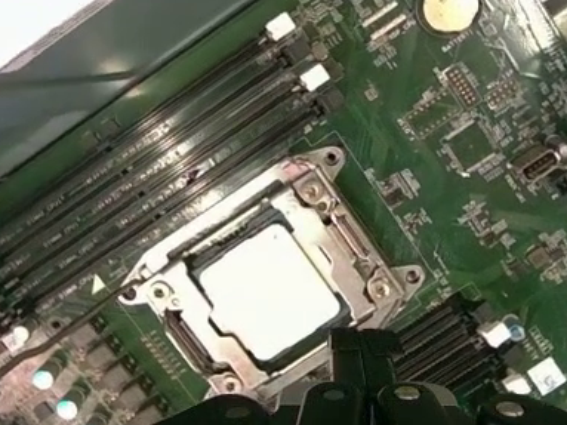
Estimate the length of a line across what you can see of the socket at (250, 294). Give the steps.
True size ~ 8.6 cm
Edge pixels: (176, 344), (359, 223)
Apparent size = sqrt((359 - 176)**2 + (344 - 223)**2) = 219 px
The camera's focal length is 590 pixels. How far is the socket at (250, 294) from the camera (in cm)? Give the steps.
Distance = focal length * true size / apparent size = 590 * 8.6 / 219 = 23.2 cm
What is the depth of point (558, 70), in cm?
22.1
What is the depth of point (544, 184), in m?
0.23
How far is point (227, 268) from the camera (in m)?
0.22
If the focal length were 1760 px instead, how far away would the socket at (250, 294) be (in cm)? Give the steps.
Distance = focal length * true size / apparent size = 1760 * 8.6 / 219 = 69.1 cm
